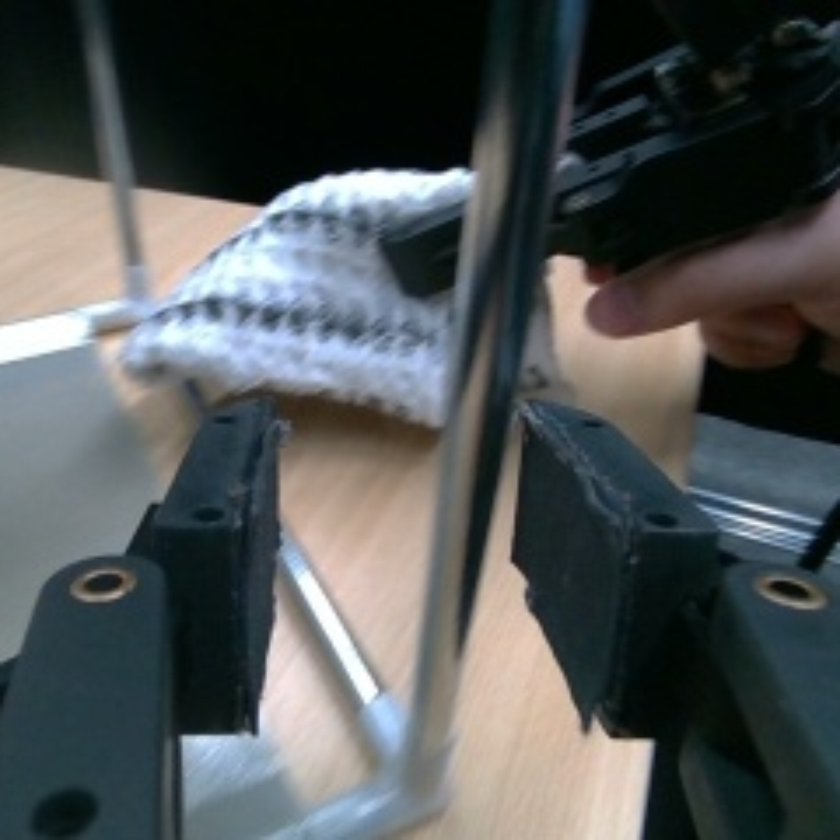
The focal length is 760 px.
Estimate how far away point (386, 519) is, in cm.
25.4
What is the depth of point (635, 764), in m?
0.182
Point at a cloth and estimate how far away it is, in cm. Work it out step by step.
Pixel: (292, 320)
Edges: (283, 388), (304, 183)
Size in pixels = sqrt((304 - 283)^2 + (388 - 183)^2) = 206 px
Real size: about 7.2 cm
Depth = focal length * real size / size in pixels = 760 * 7.2 / 206 = 26.6 cm
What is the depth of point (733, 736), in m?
0.064
